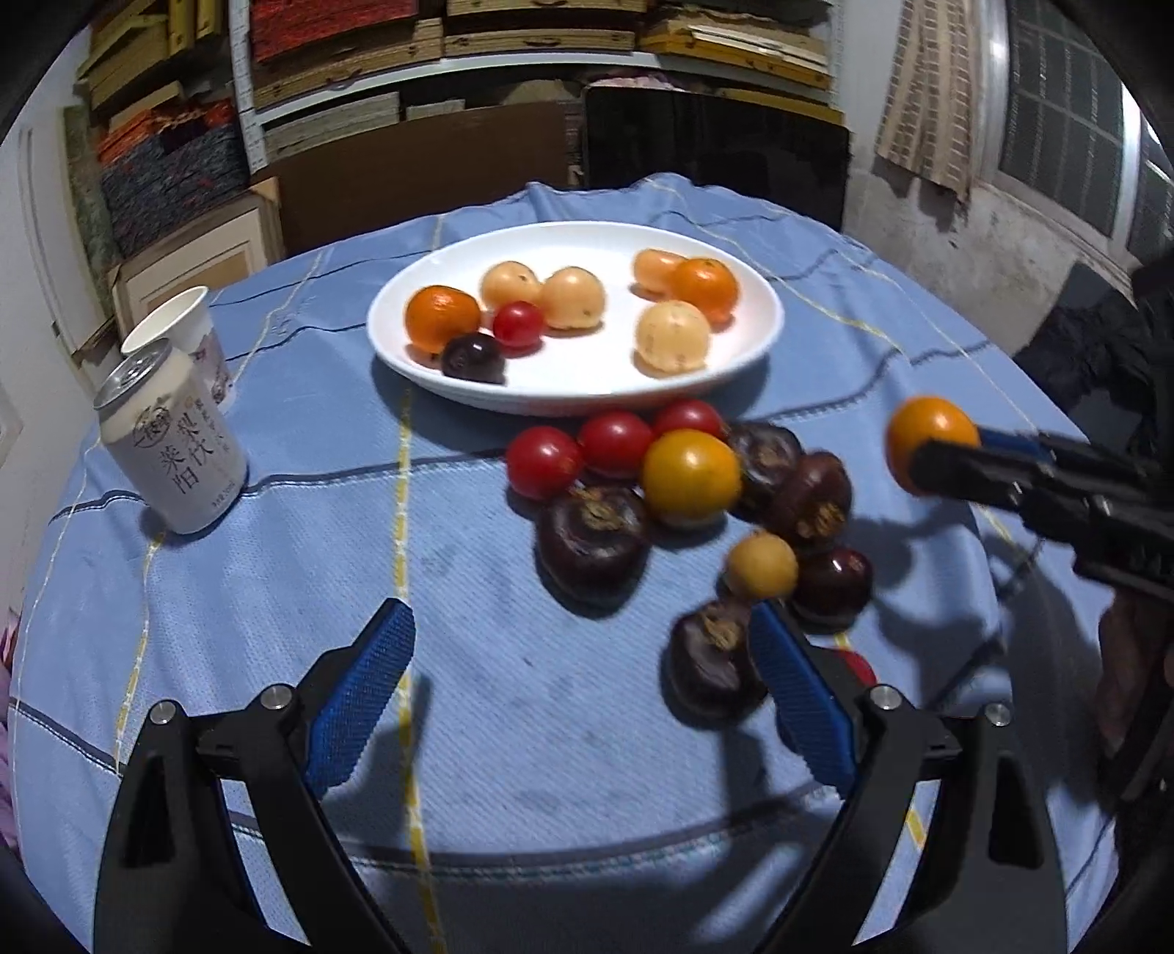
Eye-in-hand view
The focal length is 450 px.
### With respect to the picture, does the blue cloth seen at (585, 823) head down or up to reach the white plate seen at (572, 376)?
[1] up [2] down
[1] up

### Is the dark fruit seen at (593, 531) too wide to fit in the gripper, which opens to 5.9 centimetres?
[1] Yes [2] No
[2] No

### With the dark fruit seen at (593, 531) as the reference, is the blue cloth seen at (585, 823) down or up on screen?
[1] up [2] down
[2] down

### Judging by the image, which way, down or up, should the yellow-orange tomato seen at (442, 312) go to reach the dark fruit seen at (593, 531)?
[1] up [2] down
[2] down

### Camera-relative depth: does the dark fruit seen at (593, 531) move closer or farther to get to the white plate seen at (572, 376)?
[1] farther [2] closer
[1] farther

### In camera depth, does carrying the white plate seen at (572, 376) to the blue cloth seen at (585, 823) take it farther from the lens or closer to the lens?
[1] farther [2] closer
[2] closer

